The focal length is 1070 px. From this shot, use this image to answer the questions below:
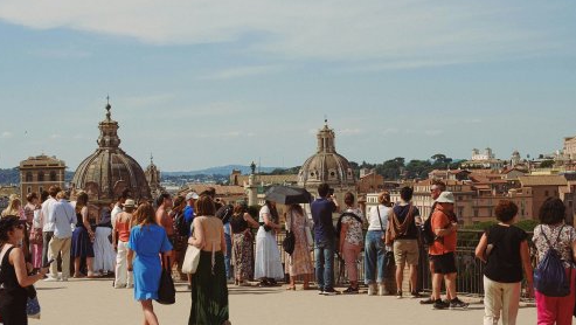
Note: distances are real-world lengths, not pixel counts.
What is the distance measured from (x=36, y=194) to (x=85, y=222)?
94 centimetres

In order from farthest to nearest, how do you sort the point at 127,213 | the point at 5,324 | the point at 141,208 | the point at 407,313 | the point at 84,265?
the point at 84,265 → the point at 127,213 → the point at 407,313 → the point at 141,208 → the point at 5,324

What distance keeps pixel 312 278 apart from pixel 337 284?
58cm

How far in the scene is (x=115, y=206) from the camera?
16.9 m

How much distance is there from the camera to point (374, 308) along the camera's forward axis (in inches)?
515

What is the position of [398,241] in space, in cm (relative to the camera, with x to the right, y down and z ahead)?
(142, 101, 1368)

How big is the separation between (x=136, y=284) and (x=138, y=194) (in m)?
34.5

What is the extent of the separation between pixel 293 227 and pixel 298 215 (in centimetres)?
20

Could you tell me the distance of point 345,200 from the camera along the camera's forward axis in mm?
14048

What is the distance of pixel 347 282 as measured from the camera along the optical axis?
627 inches

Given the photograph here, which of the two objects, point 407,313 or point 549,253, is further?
point 407,313

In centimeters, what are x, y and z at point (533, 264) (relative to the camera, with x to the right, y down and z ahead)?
(296, 123, 1287)

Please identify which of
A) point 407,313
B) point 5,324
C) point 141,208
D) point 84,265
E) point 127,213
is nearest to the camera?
point 5,324

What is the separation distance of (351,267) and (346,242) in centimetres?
34

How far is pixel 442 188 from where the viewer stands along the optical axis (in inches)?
511

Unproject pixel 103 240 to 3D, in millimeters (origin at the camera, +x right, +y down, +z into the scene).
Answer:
(-2982, 1255, 17315)

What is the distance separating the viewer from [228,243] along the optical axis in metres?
16.3

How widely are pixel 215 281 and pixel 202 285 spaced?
0.14m

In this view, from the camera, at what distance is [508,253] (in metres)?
9.34

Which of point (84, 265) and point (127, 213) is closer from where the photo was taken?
point (127, 213)

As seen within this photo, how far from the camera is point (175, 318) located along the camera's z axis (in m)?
12.4

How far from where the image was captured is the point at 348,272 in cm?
1490

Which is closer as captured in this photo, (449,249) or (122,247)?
(449,249)
